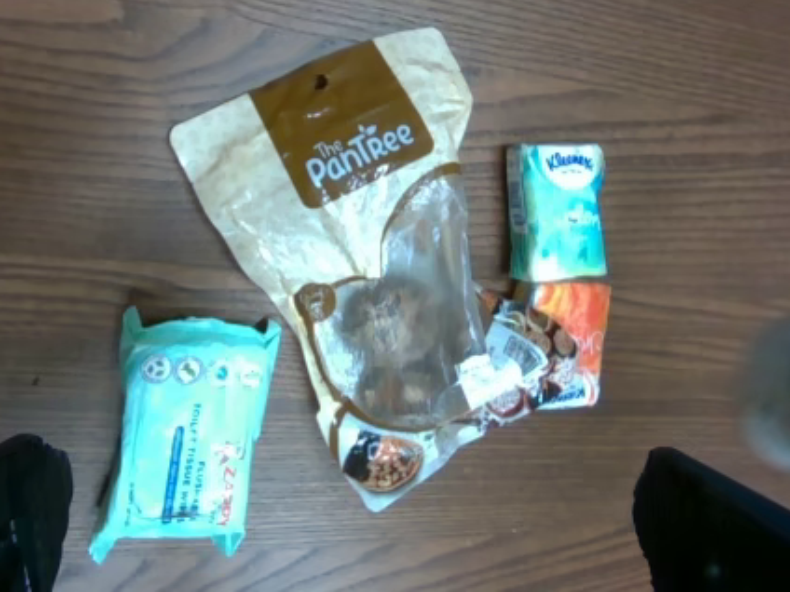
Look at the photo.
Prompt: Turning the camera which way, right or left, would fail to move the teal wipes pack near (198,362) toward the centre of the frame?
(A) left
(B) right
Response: B

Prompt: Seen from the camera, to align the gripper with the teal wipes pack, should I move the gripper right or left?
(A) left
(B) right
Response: A

